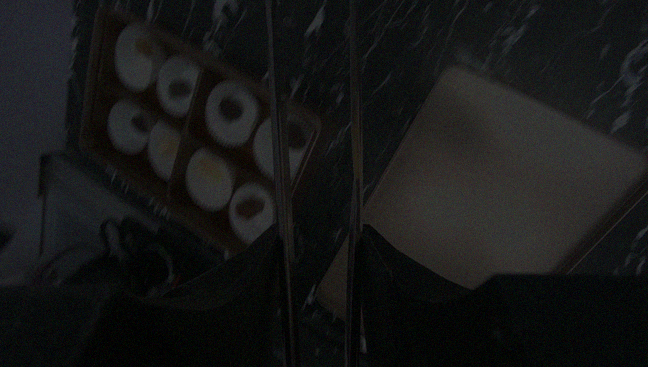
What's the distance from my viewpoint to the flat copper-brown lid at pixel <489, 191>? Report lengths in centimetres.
33.5
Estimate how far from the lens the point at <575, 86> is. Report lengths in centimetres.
28.8
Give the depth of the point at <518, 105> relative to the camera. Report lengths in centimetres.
30.7
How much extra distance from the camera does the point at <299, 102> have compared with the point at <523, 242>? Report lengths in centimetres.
5.5
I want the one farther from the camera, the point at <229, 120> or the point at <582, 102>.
point at <229, 120>
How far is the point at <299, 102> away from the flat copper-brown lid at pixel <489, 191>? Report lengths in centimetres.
22.8
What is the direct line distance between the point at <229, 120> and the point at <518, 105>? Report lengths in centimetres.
31.5
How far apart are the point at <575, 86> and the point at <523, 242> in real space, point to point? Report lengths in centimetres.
15.4
